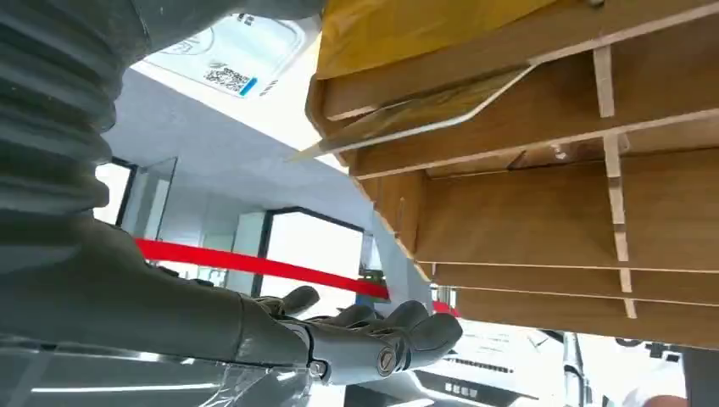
**Question:** Nearer to camera: the point at (x=551, y=168), or the point at (x=511, y=314)? Answer in JSON.
**Answer:** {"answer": "point at (x=551, y=168)"}

**Question:** What's the depth to the point at (x=482, y=299)? (Unit: centimetres) Answer in JSON.
**Answer:** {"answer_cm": 23.1}

**Question:** For the point at (x=661, y=332) and the point at (x=604, y=124), whose distance to the camera is larger? Answer in JSON.
**Answer:** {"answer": "point at (x=661, y=332)"}

**Question:** What depth would a depth sensor at the camera report for the point at (x=689, y=281)? (Unit: centimetres) Answer in JSON.
**Answer:** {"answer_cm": 16.0}

**Question:** Estimate the distance that separates the point at (x=511, y=314) and the point at (x=689, y=281). (Unit: centimetres) Answer in JSON.
**Answer:** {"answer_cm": 8.7}

**Question:** What's the range from the camera to the point at (x=597, y=315)? (Unit: centimetres) Answer in JSON.
**Answer:** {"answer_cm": 19.7}

**Question:** How far are the point at (x=661, y=332) and the point at (x=597, y=315) from each other? (Unit: centimetres) Answer in JSON.
**Answer:** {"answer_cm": 2.7}

